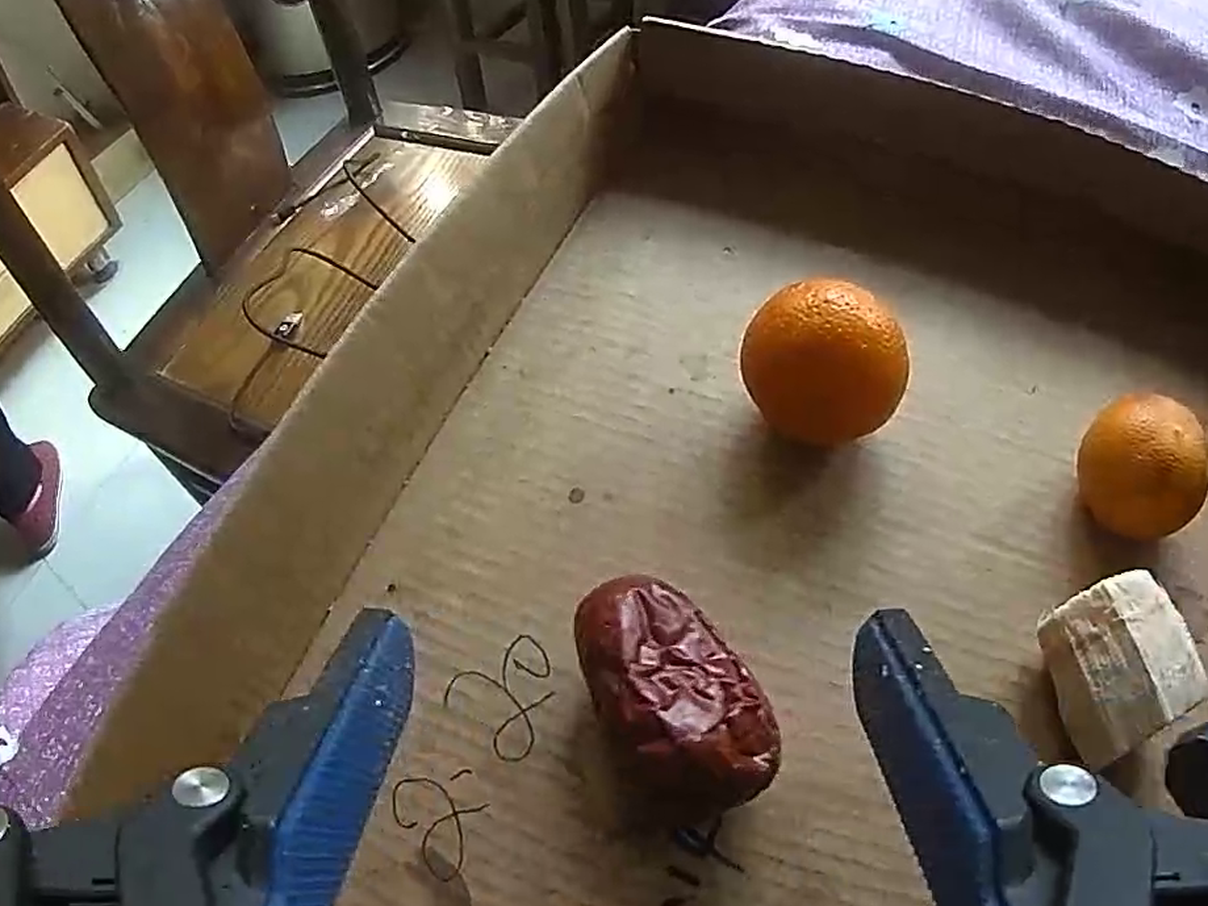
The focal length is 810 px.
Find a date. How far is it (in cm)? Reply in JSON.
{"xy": [678, 691], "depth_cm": 12.3}
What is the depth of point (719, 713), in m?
0.121
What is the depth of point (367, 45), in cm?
172.0
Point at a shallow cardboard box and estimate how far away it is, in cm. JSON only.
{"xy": [429, 364], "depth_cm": 18.0}
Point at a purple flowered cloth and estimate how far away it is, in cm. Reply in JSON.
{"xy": [1138, 23], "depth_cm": 31.1}
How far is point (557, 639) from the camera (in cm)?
15.5
